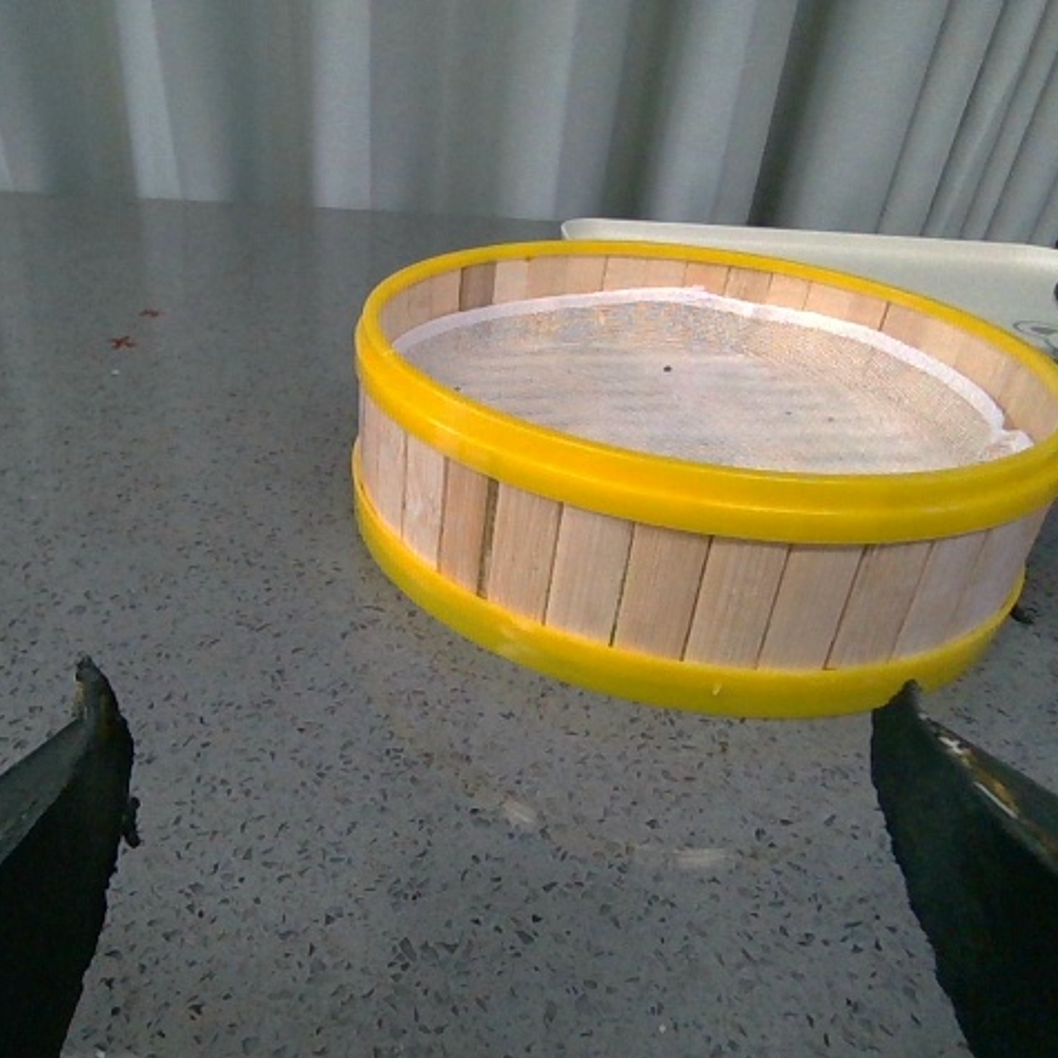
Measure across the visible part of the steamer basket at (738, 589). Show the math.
Real size ≈ 18.0 cm
Edge pixels: (362, 422), (1034, 534)
Size in the image = √((1034 − 362)² + (534 − 422)²) = 681 px
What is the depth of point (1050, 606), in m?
0.272
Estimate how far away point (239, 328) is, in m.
0.462
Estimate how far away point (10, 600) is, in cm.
25.2
